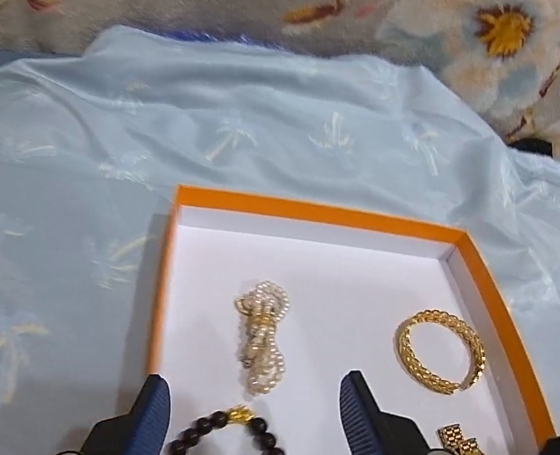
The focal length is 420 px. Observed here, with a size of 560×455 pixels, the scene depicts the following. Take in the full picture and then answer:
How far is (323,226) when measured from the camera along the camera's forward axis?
27.3 centimetres

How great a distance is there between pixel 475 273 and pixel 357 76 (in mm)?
204

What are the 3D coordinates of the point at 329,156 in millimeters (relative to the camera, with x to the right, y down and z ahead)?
(40, -58, 335)

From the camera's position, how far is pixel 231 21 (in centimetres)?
36.5

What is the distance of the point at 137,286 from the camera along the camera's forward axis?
0.217m

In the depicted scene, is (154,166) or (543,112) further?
(543,112)

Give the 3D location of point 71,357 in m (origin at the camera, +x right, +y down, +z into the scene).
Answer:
(-0.099, 0.060, 0.175)

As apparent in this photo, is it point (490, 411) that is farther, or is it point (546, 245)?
point (546, 245)

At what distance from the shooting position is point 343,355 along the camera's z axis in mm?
218

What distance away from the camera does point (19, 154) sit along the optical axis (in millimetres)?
268

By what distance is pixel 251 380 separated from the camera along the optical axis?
0.191 m

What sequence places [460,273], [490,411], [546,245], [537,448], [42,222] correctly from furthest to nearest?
[546,245]
[460,273]
[42,222]
[490,411]
[537,448]

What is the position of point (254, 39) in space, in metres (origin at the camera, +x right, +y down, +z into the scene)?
(-0.022, -0.183, 0.379)

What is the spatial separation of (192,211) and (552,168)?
463mm

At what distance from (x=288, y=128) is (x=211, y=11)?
0.468ft

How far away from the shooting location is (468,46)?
37.2 cm

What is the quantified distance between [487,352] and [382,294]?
81mm

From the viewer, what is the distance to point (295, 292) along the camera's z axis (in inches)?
9.56

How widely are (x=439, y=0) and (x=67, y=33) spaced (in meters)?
0.356

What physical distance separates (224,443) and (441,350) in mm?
144

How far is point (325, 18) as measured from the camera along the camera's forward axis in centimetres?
36.3

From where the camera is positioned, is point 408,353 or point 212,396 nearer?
point 212,396

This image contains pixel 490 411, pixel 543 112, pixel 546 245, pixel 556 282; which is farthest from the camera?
pixel 543 112
